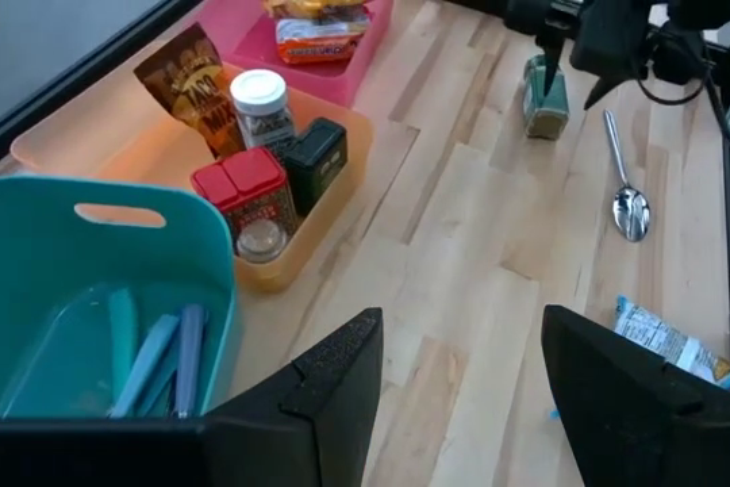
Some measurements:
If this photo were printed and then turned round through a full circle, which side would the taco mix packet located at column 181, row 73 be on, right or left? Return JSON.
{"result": "left"}
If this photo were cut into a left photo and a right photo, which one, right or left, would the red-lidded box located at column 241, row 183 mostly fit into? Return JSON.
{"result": "left"}
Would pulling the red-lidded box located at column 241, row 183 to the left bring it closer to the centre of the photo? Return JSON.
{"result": "no"}
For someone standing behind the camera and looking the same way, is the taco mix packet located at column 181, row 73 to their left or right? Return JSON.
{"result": "left"}
